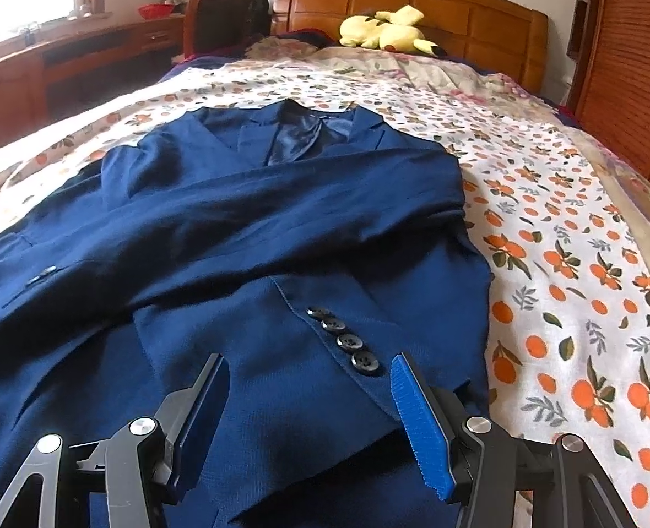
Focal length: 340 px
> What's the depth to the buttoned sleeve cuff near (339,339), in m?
Approximately 0.175 m
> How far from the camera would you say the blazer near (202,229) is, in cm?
Approximately 24.3 cm
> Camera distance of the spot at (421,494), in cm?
Approximately 11.2 cm
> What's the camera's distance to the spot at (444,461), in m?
Approximately 0.065 m
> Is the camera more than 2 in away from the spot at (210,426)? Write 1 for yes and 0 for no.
1
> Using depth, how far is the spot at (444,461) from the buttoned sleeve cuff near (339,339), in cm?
Approximately 11.2 cm
